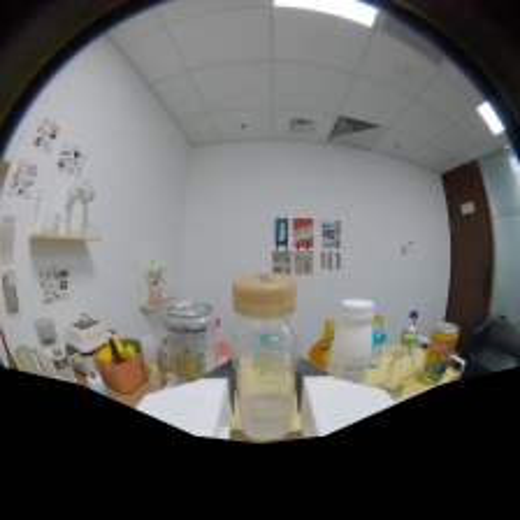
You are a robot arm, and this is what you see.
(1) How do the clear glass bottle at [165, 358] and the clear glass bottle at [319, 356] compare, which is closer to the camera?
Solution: The clear glass bottle at [319, 356]
